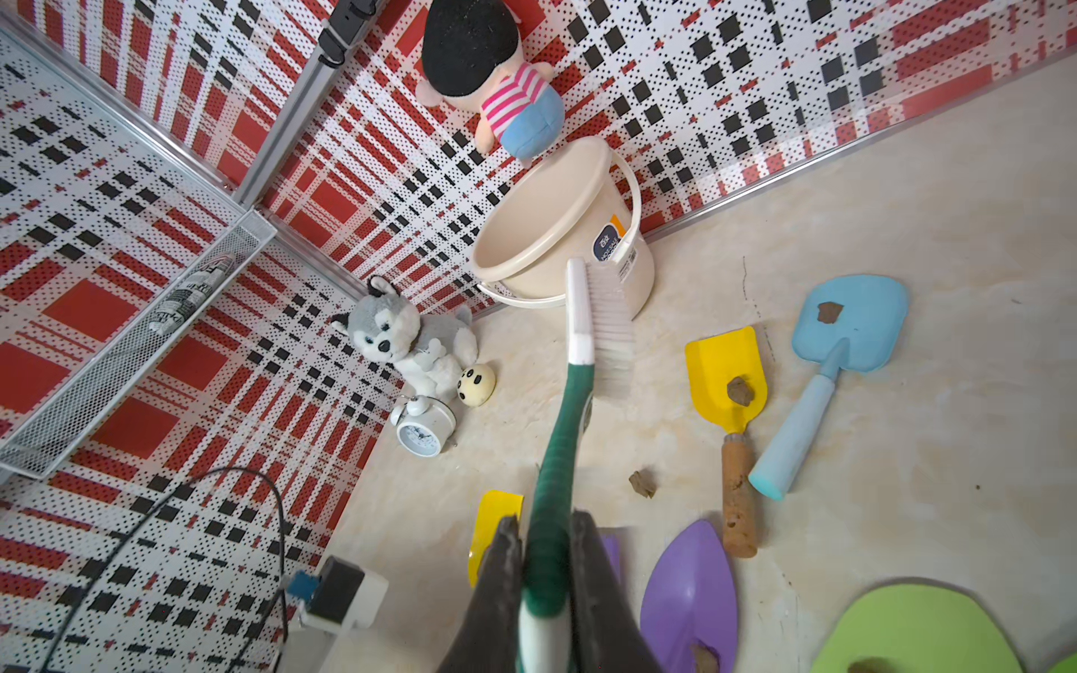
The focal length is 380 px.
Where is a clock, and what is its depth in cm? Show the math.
Location: (424, 422)
Endpoints: (394, 408), (447, 439)
Span in the image = sqrt((447 - 394)^2 + (439 - 408)^2) = 61 px
Real span ≈ 9.4 cm
Distance from the camera = focal length * real span / span in the image = 380 * 9.4 / 61 = 58.6 cm
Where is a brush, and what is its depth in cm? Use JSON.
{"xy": [600, 321], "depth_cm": 17.2}
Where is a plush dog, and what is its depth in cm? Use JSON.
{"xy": [428, 344], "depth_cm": 65.3}
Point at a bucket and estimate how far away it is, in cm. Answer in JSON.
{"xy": [581, 230], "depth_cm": 39.9}
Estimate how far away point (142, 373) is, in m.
0.543
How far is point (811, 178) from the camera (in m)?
0.451
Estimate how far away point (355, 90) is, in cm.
55.5
